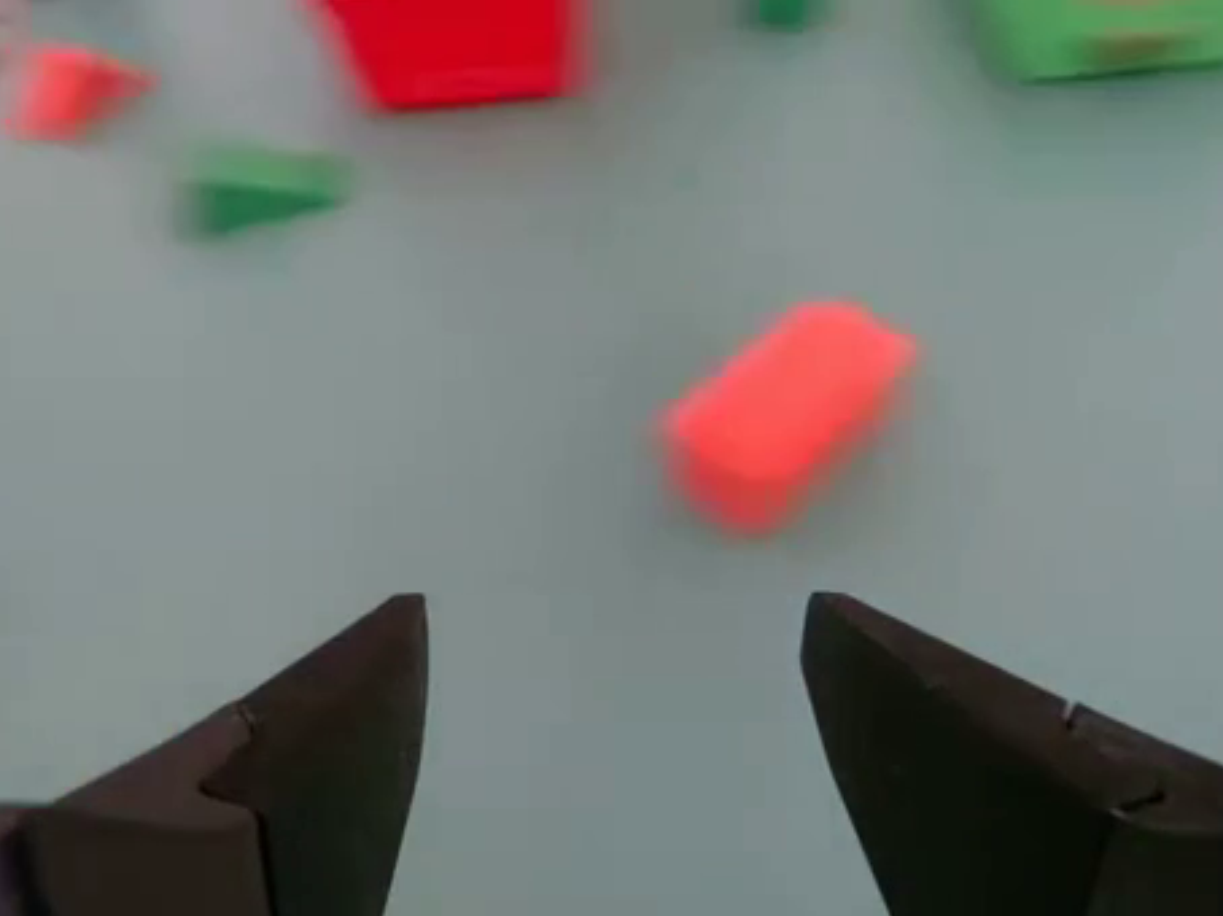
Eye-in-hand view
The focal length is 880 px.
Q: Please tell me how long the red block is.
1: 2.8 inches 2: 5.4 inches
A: 1
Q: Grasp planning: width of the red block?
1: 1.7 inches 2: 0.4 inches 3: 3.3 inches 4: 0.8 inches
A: 1
